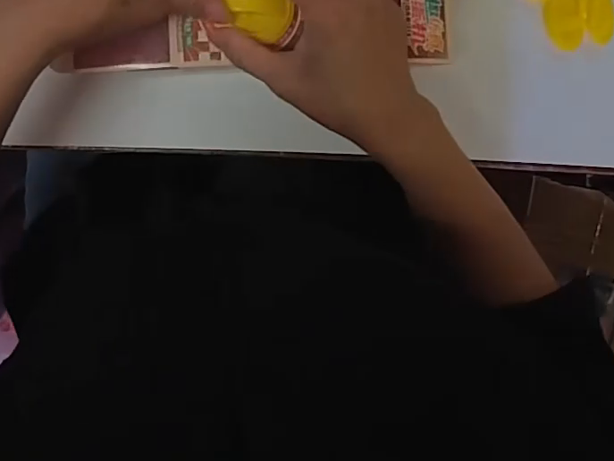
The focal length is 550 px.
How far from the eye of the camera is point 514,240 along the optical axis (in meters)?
0.34

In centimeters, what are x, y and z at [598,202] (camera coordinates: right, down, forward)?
(35.2, -2.6, 59.5)

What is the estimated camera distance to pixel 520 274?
0.33 metres

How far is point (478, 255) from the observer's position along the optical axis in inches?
12.64

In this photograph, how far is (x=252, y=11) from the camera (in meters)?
0.30

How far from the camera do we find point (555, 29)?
43.2cm

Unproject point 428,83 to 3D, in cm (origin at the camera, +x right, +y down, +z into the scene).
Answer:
(9.9, -11.4, 42.0)

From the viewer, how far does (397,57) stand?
0.29 meters

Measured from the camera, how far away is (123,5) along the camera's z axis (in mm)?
238

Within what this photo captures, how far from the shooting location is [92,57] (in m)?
0.30

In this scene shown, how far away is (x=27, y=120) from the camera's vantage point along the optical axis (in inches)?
13.60

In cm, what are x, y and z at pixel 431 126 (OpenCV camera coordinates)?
(7.2, -5.7, 30.4)
